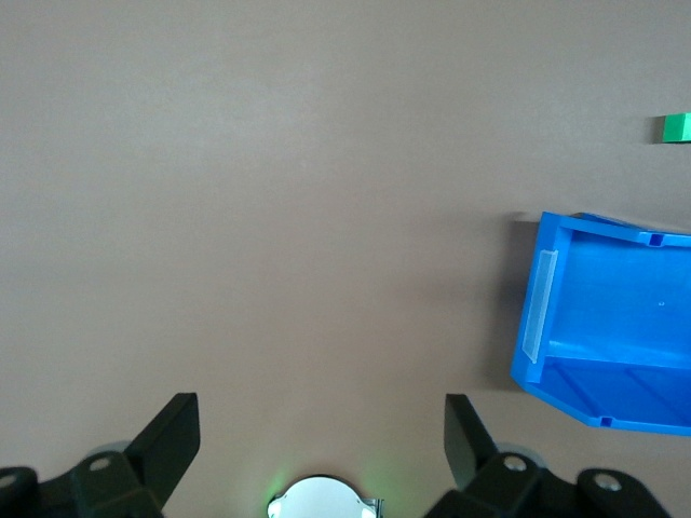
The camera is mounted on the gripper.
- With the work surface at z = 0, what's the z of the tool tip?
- 43.4 centimeters
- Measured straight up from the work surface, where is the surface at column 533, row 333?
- 5.8 centimeters
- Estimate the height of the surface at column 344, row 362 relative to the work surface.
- 0.0 centimeters
